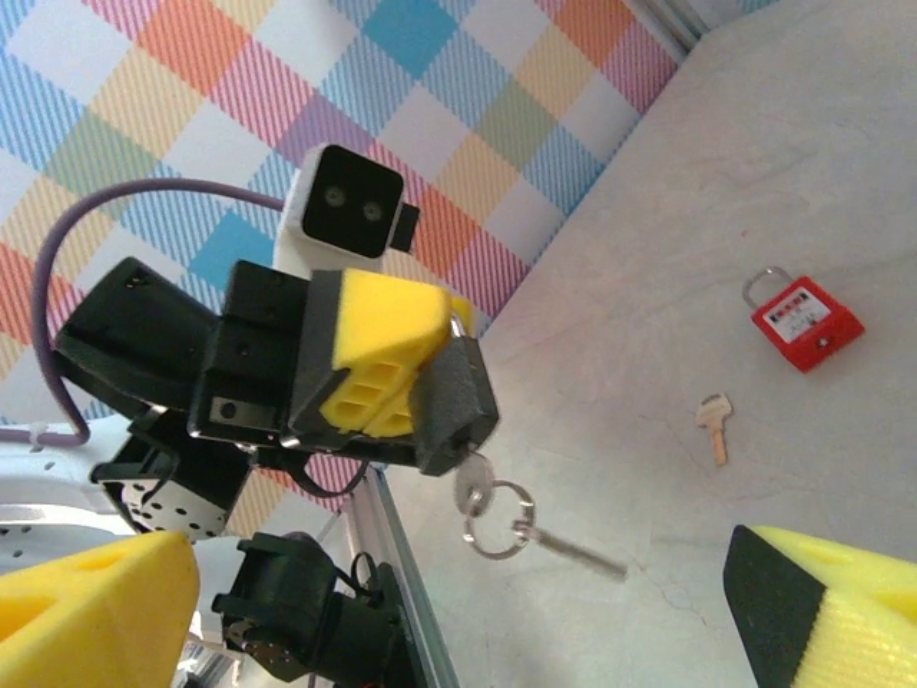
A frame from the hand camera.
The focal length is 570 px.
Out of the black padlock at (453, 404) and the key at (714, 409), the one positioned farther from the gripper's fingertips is the key.
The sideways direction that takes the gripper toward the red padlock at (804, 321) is right.
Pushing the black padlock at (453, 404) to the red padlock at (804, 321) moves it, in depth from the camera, farther
